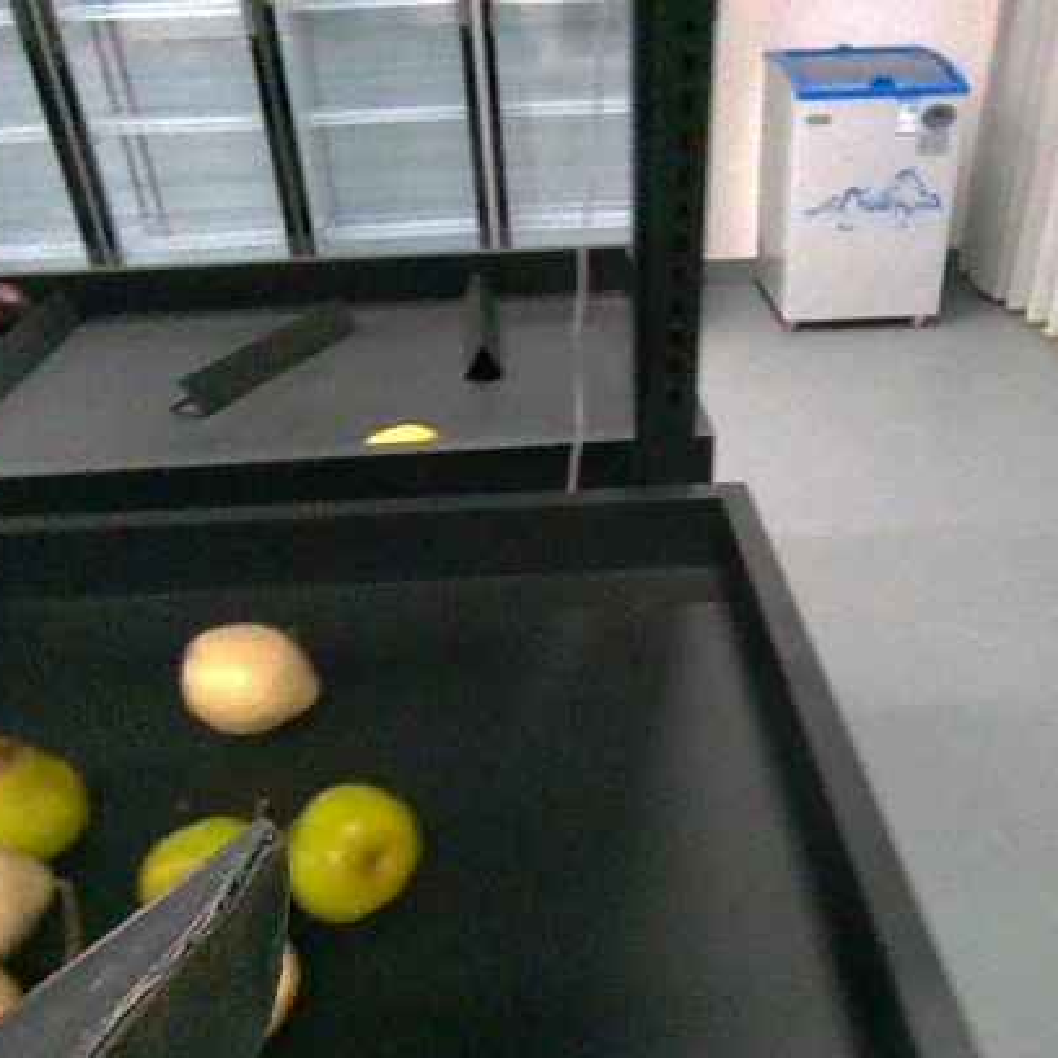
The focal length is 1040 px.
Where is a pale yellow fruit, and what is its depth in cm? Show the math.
Location: (247, 675)
Edge pixels: (187, 706), (301, 649)
Span in the image = √((301 − 187)² + (706 − 649)²) = 127 px
True span ≈ 8.9 cm
Distance from the camera = focal length × true span ÷ span in the image = 1040 × 8.9 ÷ 127 = 72.9 cm
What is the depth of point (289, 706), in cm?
74.9
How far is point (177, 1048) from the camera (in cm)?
7.8
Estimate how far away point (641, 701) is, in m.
0.787
